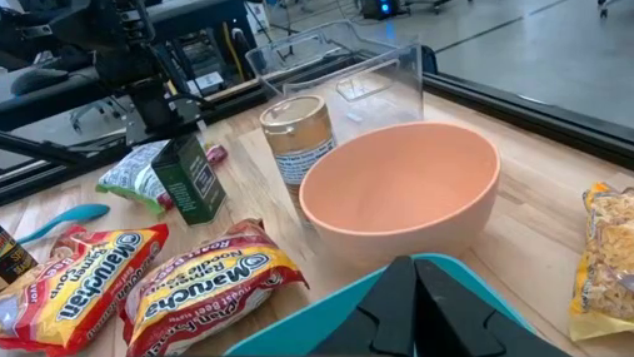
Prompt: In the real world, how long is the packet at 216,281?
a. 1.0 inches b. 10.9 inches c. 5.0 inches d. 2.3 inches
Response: c

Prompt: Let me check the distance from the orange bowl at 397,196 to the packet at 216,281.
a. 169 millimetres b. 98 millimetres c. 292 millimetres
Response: a

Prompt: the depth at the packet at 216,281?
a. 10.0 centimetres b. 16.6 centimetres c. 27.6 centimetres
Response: c

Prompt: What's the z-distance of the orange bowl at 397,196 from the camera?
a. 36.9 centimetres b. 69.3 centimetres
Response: a

